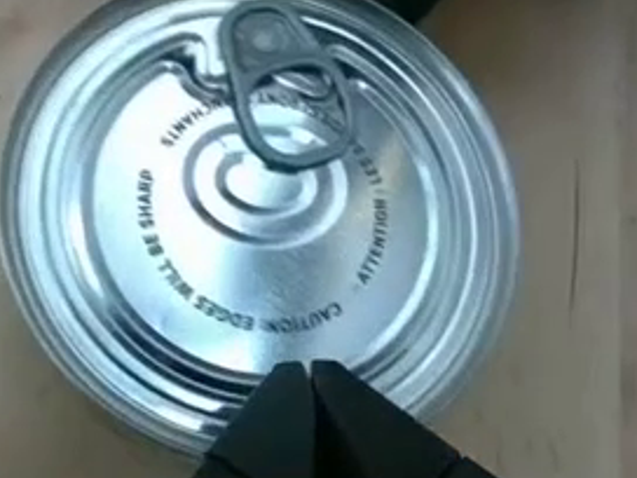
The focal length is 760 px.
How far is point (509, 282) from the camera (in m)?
0.12
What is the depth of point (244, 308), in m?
0.12
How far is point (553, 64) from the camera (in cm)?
18.4
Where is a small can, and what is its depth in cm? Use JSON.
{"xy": [258, 214], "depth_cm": 12.2}
